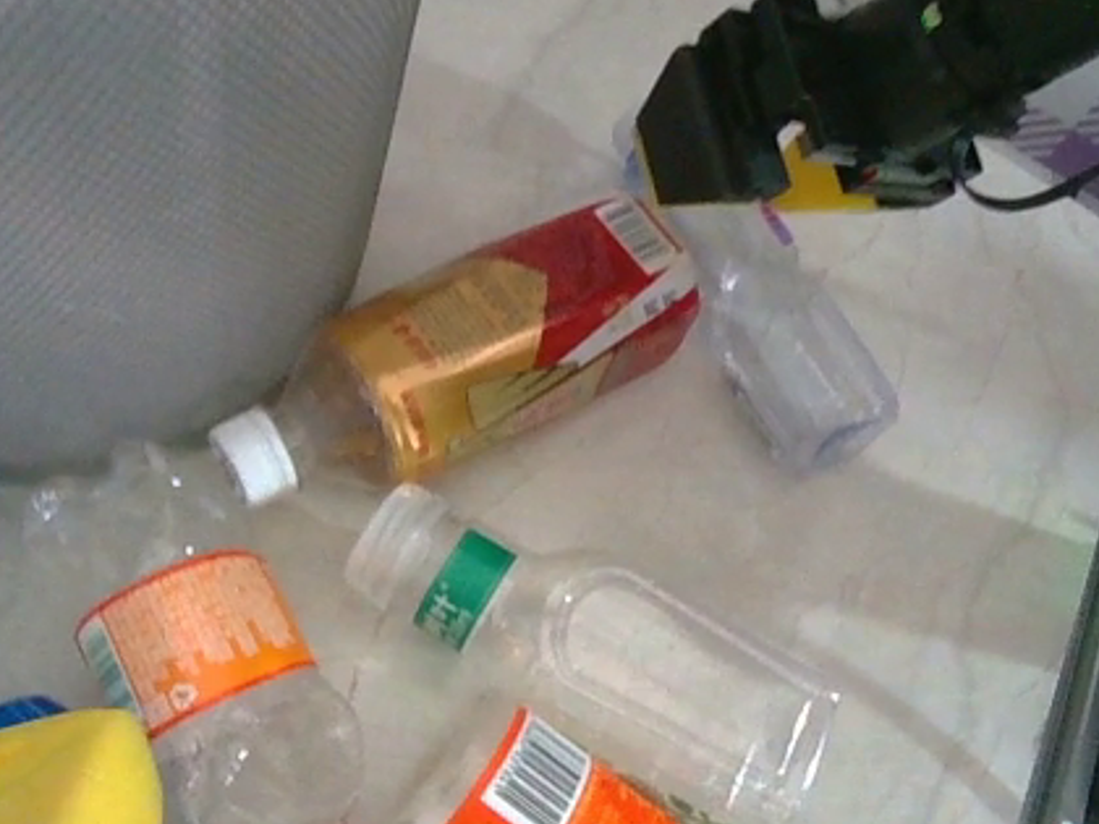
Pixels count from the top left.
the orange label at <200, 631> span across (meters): 0.054
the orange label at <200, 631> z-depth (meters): 0.285
